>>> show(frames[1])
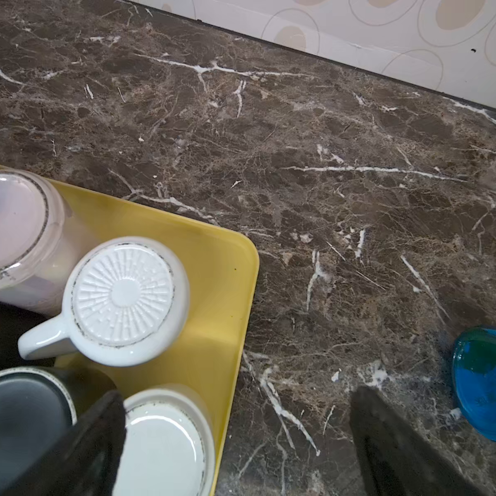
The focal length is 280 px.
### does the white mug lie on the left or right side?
left

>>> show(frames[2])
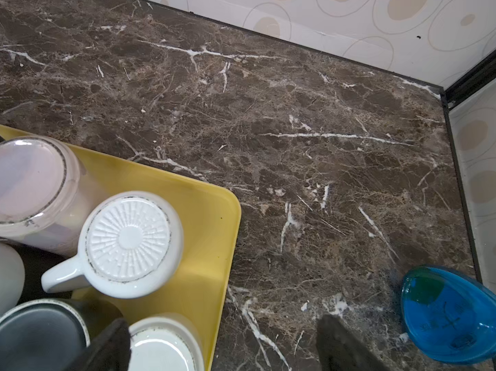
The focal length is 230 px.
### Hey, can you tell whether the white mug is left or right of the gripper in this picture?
left

